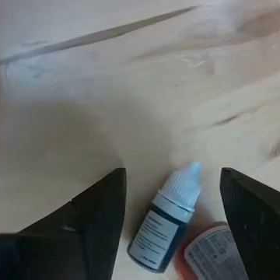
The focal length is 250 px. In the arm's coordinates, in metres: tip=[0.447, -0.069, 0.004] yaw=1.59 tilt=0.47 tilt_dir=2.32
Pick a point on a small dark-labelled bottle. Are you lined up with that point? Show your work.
Small dark-labelled bottle: pixel (164, 219)
Going straight down, the gripper lands at: (179, 181)
Error right in the image ~ -0.008 m
Error up in the image ~ -0.014 m
Image right, in the arm's axes = (cos(yaw), sin(yaw)) = (cos(1.59), sin(1.59)) = (-0.019, 1.000)
Image up, in the arm's axes = (-sin(yaw), cos(yaw)) = (-1.000, -0.019)
Move = error right * image right + error up * image up = -0.008 * (-0.019, 1.000) + (-0.014) * (-1.000, -0.019) = (0.014, -0.008) m
Goal = tip + move = (0.447, -0.069) + (0.014, -0.008) = (0.461, -0.077) m
Length of the move = sqrt(0.014**2 + (-0.008)**2) = 0.016 m
Lined up (within 0.02 m)? 0.016 < 0.02, so yes
